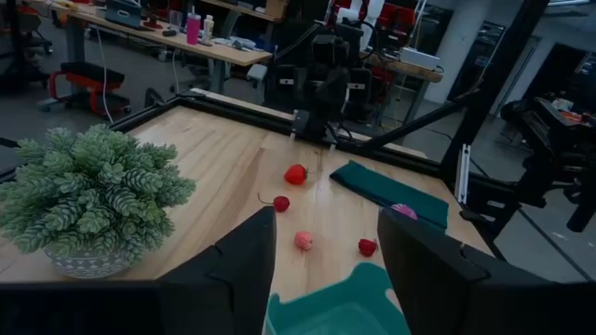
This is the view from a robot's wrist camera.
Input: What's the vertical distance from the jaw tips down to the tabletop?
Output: about 0.219 m
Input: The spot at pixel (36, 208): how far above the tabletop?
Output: about 0.095 m
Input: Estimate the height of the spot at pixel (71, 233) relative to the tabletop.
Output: about 0.088 m
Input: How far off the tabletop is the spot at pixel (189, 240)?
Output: about 0.000 m
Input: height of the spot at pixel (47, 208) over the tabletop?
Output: about 0.096 m
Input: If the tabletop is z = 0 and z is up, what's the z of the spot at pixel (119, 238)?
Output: about 0.073 m
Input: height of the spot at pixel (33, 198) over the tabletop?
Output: about 0.104 m
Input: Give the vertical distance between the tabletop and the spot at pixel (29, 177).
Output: about 0.116 m
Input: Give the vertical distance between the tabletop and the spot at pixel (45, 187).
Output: about 0.115 m
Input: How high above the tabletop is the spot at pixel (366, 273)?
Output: about 0.049 m
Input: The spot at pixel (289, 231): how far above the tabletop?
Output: about 0.000 m
